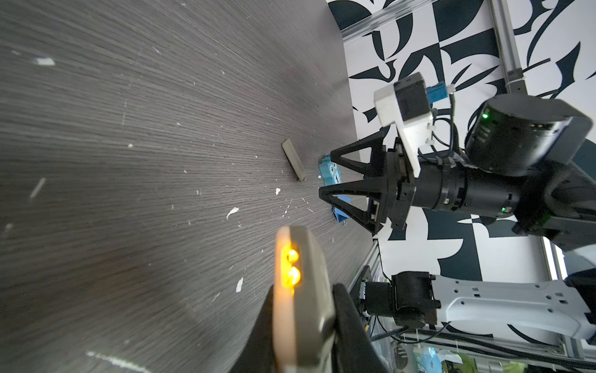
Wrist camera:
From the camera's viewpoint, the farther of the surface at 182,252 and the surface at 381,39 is the surface at 381,39.
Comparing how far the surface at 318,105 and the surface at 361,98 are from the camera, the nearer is the surface at 318,105.
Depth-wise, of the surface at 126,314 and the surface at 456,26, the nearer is the surface at 126,314.
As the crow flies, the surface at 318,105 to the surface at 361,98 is 0.416 m.
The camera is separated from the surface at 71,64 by 0.109 m.
